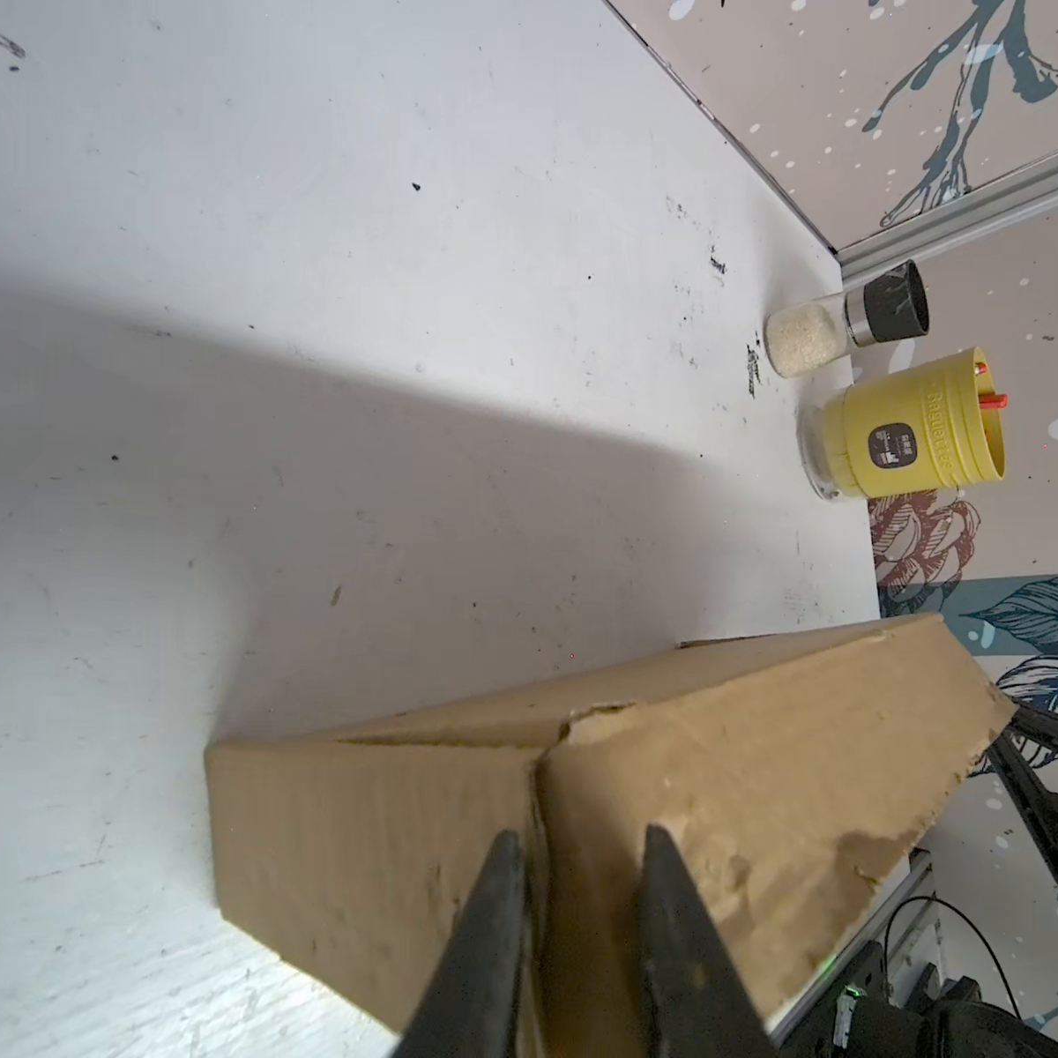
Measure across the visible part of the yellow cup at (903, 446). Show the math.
True size ≈ 10.5 cm
Endpoints: (893, 374), (910, 492)
Size in pixels = √((910 − 893)² + (492 − 374)²) = 119 px
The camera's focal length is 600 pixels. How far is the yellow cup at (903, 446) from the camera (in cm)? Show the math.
Depth = focal length × true size ÷ size in pixels = 600 × 10.5 ÷ 119 = 52.9 cm
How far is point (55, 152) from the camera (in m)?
0.191
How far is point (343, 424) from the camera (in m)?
0.250
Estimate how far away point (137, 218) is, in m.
0.205
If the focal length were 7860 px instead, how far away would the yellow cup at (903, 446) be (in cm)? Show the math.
Depth = focal length × true size ÷ size in pixels = 7860 × 10.5 ÷ 119 = 693.5 cm
